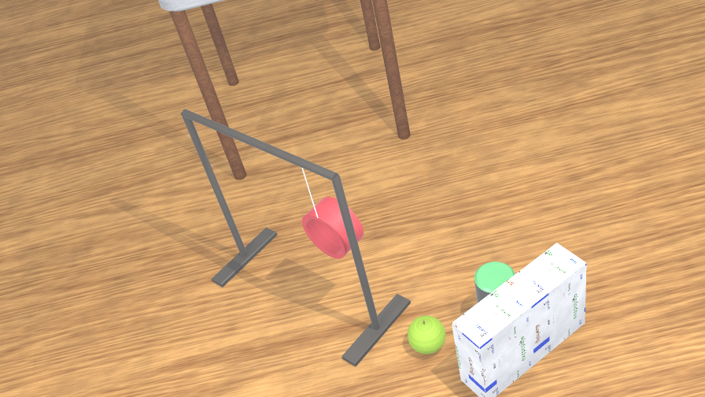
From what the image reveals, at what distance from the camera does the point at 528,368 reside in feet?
4.16

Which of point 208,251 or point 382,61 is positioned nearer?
point 208,251

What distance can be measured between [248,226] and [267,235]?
0.07 metres

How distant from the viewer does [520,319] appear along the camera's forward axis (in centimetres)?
117.1

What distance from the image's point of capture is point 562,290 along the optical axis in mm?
1208

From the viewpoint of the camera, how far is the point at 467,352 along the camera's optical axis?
1188mm

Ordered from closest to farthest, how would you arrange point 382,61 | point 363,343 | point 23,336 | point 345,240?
1. point 345,240
2. point 363,343
3. point 23,336
4. point 382,61

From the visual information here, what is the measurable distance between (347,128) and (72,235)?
0.66m

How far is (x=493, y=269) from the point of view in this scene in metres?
1.28

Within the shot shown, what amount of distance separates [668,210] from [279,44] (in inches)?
44.55

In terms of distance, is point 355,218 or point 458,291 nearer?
point 355,218

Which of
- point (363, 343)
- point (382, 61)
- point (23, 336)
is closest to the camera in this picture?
point (363, 343)

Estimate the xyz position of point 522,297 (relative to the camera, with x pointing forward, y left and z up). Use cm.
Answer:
(118.6, -25.7, -15.0)

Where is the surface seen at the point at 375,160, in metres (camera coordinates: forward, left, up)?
(1.718, -0.051, 0.084)

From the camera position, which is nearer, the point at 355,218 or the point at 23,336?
the point at 355,218

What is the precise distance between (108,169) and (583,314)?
45.60 inches

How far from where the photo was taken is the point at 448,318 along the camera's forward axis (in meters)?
1.38

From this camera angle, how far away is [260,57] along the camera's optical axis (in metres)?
2.11

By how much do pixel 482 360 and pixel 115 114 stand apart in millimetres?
1282

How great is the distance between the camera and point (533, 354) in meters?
1.26

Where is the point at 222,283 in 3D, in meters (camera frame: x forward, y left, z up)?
(1.524, 0.254, -0.165)

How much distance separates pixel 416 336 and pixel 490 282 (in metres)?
0.15

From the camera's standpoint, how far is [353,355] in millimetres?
1343
